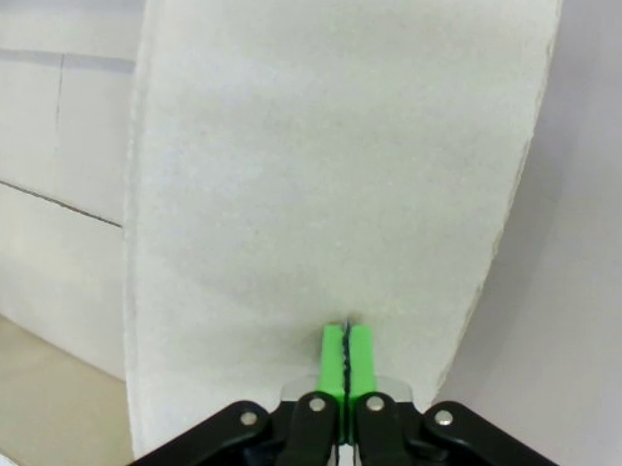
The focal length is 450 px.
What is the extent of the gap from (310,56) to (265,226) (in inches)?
1.83

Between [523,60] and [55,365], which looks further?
[55,365]

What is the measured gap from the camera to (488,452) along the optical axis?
0.081 meters

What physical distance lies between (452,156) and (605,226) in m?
0.137

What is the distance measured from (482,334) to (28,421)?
0.960 feet

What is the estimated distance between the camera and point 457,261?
123mm

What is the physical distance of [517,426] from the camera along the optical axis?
0.783 feet

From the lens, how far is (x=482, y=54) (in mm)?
101

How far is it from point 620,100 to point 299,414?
19.6 centimetres

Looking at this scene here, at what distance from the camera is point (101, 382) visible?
0.951 ft

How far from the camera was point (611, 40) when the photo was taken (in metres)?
0.161

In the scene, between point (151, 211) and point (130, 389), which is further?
point (130, 389)

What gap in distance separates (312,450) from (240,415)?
0.021 metres

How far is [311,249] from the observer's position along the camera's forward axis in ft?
0.403

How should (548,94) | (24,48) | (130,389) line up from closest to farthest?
(130,389), (548,94), (24,48)

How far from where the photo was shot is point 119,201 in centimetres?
24.7

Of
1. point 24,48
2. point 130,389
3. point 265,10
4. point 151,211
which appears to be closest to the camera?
point 265,10

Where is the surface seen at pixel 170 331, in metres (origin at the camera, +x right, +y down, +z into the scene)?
(-0.046, 0.032, 0.137)

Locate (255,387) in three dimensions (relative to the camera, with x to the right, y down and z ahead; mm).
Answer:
(-19, 52, 142)

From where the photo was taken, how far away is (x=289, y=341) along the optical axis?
0.442ft

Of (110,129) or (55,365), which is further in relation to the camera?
(55,365)

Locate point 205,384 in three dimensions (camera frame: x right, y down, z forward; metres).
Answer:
(-0.036, 0.051, 0.143)

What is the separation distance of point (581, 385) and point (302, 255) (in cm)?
20.7
